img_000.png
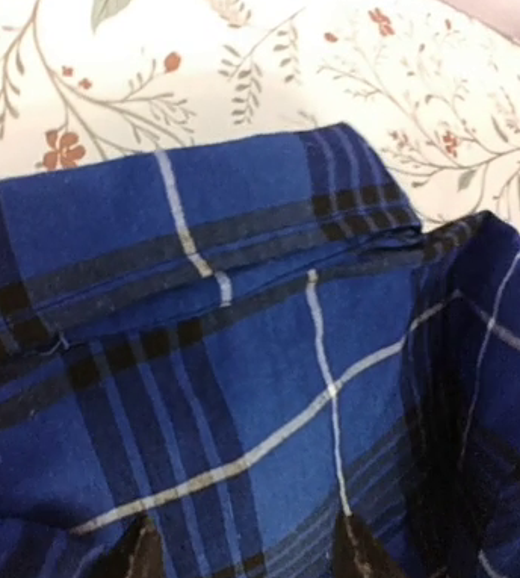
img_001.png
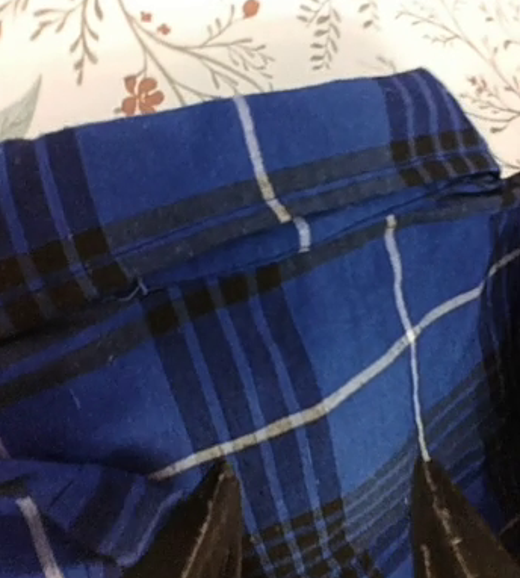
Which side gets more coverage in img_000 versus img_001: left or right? right
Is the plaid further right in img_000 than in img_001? no
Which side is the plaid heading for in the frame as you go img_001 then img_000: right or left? left
